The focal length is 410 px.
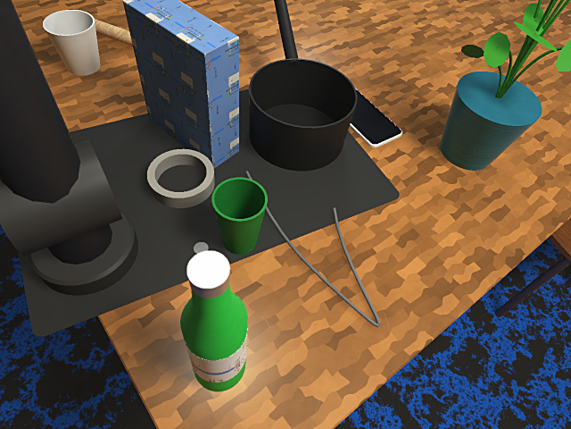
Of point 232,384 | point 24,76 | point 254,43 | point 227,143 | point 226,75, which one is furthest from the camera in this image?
point 254,43

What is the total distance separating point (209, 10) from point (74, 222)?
695 mm

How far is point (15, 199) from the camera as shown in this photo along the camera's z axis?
39.9 cm

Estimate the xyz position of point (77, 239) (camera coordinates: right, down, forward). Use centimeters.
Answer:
(-23.5, 2.9, 46.6)

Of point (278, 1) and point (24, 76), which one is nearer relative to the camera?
point (24, 76)

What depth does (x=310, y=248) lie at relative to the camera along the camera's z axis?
0.588m

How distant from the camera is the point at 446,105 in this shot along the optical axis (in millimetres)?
812

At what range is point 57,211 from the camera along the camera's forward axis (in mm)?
415

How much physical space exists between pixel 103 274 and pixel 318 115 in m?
0.454

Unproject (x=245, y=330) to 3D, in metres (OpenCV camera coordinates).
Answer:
(-0.036, 0.104, 0.371)

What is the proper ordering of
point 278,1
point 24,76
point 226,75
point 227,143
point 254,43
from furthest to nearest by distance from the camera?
point 254,43
point 278,1
point 227,143
point 226,75
point 24,76

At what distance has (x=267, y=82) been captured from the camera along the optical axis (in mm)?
701

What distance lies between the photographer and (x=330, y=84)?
0.710 metres

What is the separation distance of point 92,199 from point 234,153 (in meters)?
0.288

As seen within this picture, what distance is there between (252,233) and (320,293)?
0.121 m

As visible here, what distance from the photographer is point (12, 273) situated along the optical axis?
4.968 ft

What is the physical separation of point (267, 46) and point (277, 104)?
0.643 feet

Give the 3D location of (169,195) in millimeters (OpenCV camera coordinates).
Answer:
(-166, -27, 590)

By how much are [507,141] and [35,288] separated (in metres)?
0.699

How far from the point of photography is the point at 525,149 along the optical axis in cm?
75.7

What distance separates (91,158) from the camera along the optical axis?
1.412ft
